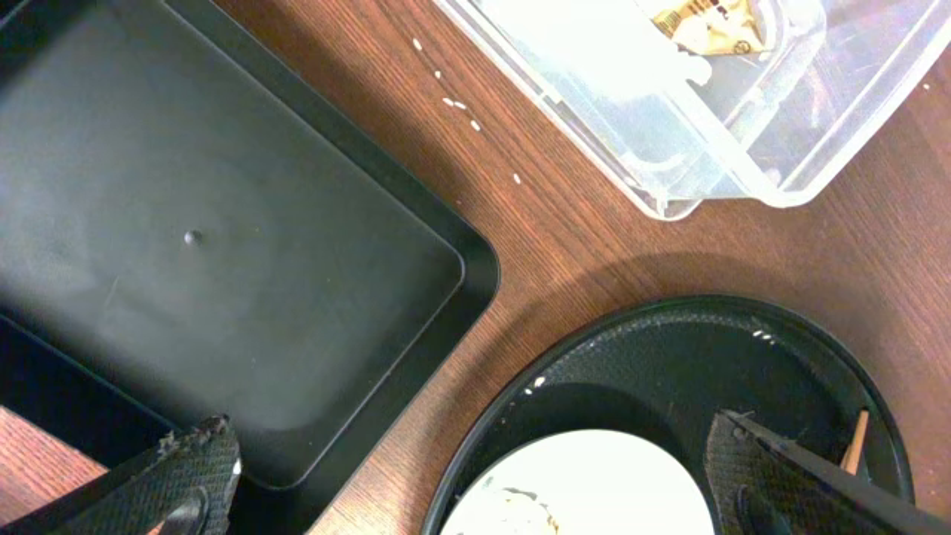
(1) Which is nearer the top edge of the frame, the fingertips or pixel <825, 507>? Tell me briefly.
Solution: The fingertips are closer to the top edge than pixel <825, 507>.
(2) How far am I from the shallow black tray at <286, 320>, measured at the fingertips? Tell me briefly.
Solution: 19.3cm from the fingertips.
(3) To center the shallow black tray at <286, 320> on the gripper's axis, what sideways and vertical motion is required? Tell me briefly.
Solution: You'd move 10.2cm left and 6.6cm down.
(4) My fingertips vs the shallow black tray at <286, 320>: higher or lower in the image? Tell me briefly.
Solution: The fingertips are lower in the image.
